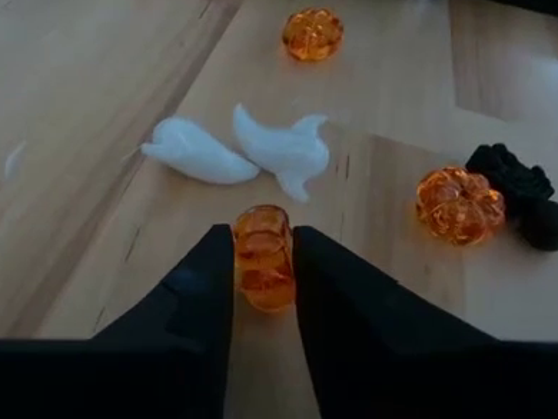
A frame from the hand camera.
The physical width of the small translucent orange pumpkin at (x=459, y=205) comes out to 2.2 cm.
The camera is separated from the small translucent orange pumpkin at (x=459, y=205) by 12.4 cm.
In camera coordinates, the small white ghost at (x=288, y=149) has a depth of 13.9 cm.
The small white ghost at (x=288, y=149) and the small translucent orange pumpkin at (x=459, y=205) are 4.9 cm apart.
